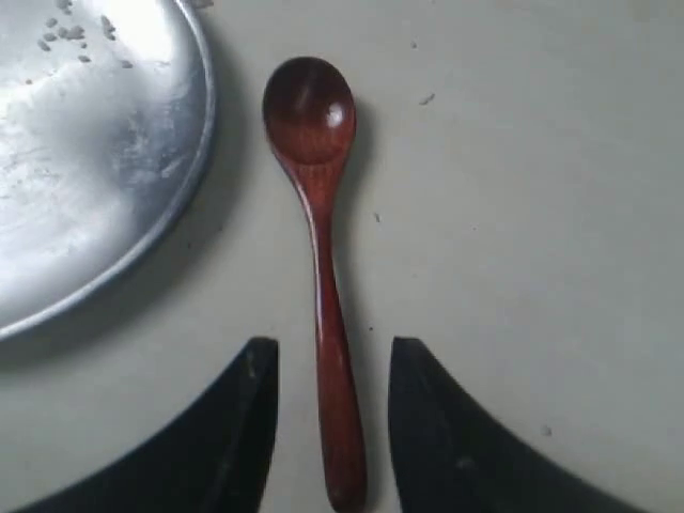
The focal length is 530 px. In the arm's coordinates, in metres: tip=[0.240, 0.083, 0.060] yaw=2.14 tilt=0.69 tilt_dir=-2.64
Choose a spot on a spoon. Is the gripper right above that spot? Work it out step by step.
Spoon: at (310, 111)
Going straight down, the gripper lands at: (322, 389)
Error right in the image ≈ -0.008 m
Error up in the image ≈ 0.113 m
Image right, in the arm's axes = (cos(yaw), sin(yaw)) = (cos(2.14), sin(2.14)) = (-0.539, 0.842)
Image up, in the arm's axes = (-sin(yaw), cos(yaw)) = (-0.842, -0.539)
Move = error right * image right + error up * image up = -0.008 * (-0.539, 0.842) + 0.113 * (-0.842, -0.539) = (-0.091, -0.068) m
New position = tip + move = (0.240, 0.083) + (-0.091, -0.068) = (0.149, 0.015) m
Length of the move = sqrt((-0.091)^2 + (-0.068)^2) = 0.114 m
Lined up (within 0.02 m)? 0.114 >= 0.02, so no
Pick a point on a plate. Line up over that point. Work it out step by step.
Plate: at (108, 95)
Going straight down, the gripper lands at: (322, 389)
Error right in the image ≈ -0.094 m
Error up in the image ≈ 0.120 m
Image right, in the arm's axes = (cos(yaw), sin(yaw)) = (cos(2.14), sin(2.14)) = (-0.539, 0.842)
Image up, in the arm's axes = (-sin(yaw), cos(yaw)) = (-0.842, -0.539)
Move = error right * image right + error up * image up = -0.094 * (-0.539, 0.842) + 0.120 * (-0.842, -0.539) = (-0.050, -0.144) m
New position = tip + move = (0.240, 0.083) + (-0.050, -0.144) = (0.190, -0.061) m
Length of the move = sqrt((-0.050)^2 + (-0.144)^2) = 0.152 m
Lined up before moving (within 0.02 m)? 0.152 >= 0.02, so no
